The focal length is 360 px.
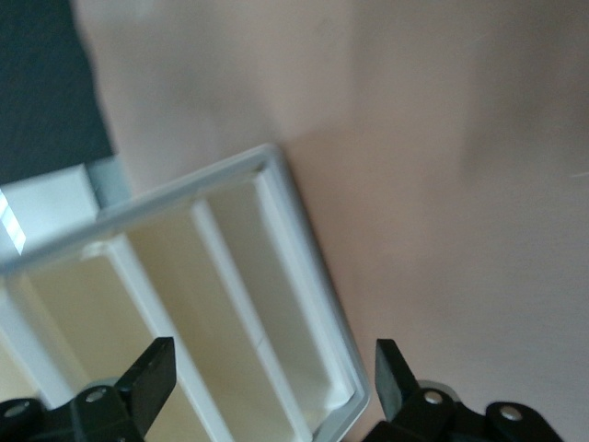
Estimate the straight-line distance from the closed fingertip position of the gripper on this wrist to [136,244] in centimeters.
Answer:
13.9

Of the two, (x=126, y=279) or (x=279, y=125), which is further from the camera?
(x=279, y=125)

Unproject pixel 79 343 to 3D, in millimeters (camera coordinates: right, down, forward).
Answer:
(-132, 72, 215)

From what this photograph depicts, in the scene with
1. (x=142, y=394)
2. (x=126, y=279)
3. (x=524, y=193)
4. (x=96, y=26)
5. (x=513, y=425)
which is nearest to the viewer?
(x=513, y=425)

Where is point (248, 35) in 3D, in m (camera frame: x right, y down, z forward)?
(-0.040, -0.157, 0.294)

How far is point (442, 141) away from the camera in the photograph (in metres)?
0.214

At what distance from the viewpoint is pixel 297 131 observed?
0.298 metres

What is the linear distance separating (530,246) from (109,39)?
1.811 feet

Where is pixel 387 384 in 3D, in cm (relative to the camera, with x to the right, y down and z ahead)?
(3.3, 5.9, 13.0)

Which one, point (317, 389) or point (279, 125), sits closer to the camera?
point (279, 125)

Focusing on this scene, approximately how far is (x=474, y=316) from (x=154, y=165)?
0.484m

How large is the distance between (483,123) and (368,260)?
5.58 inches

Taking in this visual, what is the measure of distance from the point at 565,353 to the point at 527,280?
49 mm

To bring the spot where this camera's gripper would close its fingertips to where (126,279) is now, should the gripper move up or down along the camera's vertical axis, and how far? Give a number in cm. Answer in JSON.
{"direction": "up", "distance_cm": 2.7}

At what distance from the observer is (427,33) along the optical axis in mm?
195

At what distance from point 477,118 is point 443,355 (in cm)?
18.5

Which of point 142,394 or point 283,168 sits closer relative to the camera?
point 142,394

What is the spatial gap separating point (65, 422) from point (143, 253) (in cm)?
16.0

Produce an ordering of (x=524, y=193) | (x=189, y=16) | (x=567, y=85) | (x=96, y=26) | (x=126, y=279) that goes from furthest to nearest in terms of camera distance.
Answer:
(x=96, y=26) > (x=189, y=16) > (x=126, y=279) > (x=524, y=193) > (x=567, y=85)

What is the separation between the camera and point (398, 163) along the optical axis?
0.241 m

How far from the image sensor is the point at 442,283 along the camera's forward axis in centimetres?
25.5

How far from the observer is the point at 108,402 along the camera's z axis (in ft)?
0.335

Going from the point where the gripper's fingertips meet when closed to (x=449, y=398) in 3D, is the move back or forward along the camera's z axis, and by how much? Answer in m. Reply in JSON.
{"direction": "back", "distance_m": 0.058}

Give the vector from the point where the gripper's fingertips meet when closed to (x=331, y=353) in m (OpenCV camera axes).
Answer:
(0.045, 0.065, 0.190)

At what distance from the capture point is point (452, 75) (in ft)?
0.640

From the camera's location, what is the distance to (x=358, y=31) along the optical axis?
0.224m

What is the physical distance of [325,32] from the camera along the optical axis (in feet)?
0.792
